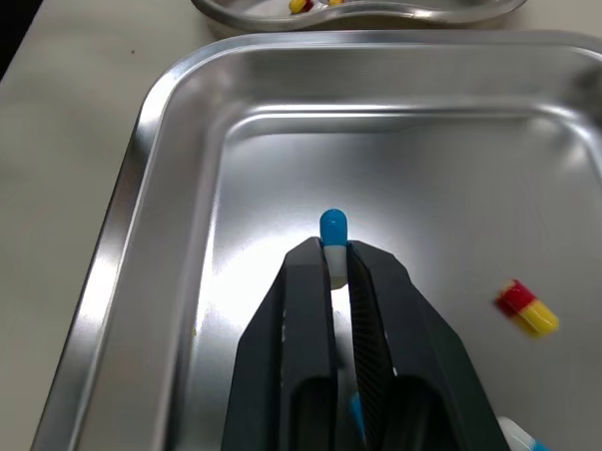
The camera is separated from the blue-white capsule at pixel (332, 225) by 10.4 centimeters.
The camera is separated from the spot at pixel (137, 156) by 13.7 centimeters.
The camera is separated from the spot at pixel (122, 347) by 11.2 centimeters.
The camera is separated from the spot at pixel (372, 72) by 17.1 centimeters.
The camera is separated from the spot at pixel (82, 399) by 9.7 centimeters.
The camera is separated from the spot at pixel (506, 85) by 17.2 centimeters.
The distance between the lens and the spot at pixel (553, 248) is 14.6 centimeters.
